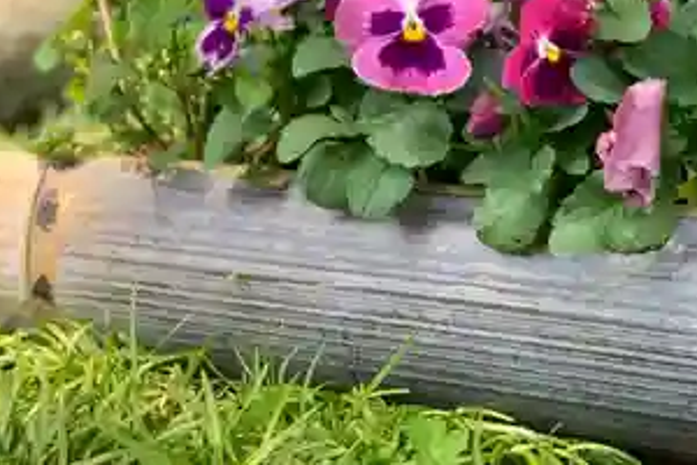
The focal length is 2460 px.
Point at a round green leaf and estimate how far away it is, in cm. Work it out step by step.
Location: (414, 136)
Endpoints: (372, 147), (451, 124)
Apparent size = sqrt((451 - 372)^2 + (147 - 124)^2) = 82 px
True size: about 3.2 cm
Depth = focal length * true size / apparent size = 2460 * 3.2 / 82 = 96.0 cm
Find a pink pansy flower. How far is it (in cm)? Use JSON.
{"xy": [410, 19], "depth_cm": 95.3}
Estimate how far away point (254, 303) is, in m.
0.983
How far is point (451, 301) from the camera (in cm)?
94.9
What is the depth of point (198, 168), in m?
1.011
